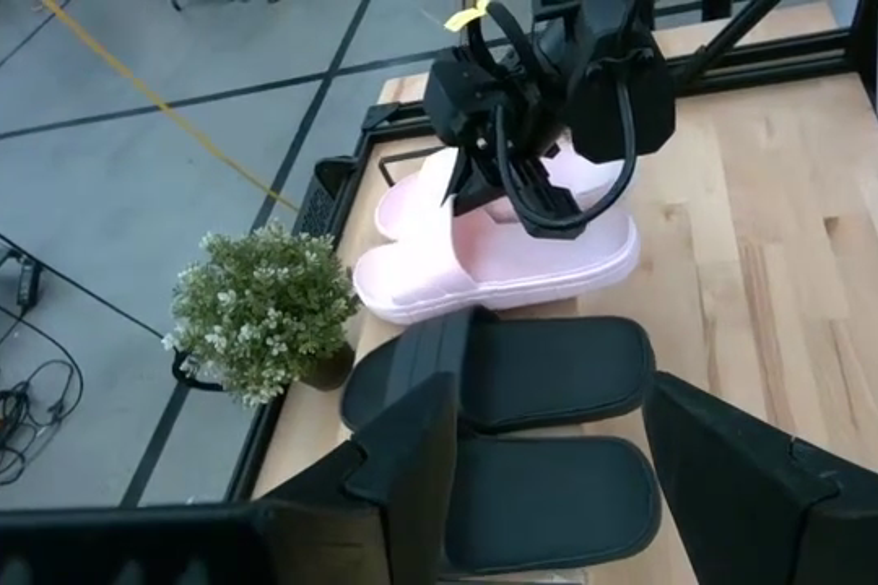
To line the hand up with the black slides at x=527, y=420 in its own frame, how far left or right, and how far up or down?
0.7 cm to the right; 14.8 cm down

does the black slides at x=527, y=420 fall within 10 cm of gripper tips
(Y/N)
N

